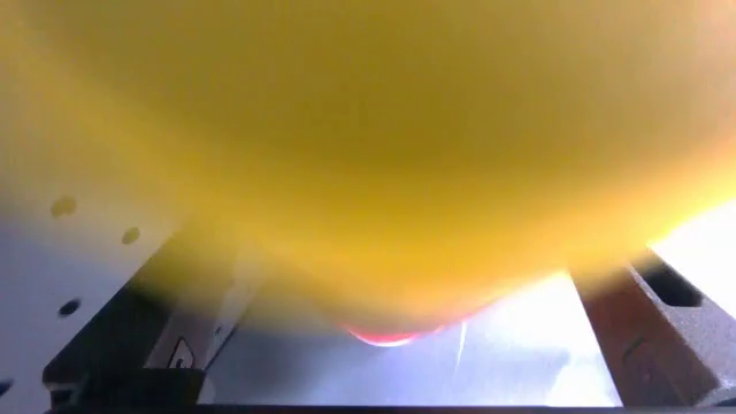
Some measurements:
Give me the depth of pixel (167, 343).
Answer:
Around 7.3 cm.
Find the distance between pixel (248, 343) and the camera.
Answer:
It's about 20.7 cm away.
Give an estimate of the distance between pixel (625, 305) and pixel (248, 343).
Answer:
Roughly 18.1 cm in a straight line.
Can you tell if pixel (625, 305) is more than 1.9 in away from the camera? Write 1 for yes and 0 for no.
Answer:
1
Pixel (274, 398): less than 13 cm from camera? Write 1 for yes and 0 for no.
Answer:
0
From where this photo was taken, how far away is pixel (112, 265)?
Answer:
About 11.3 cm.
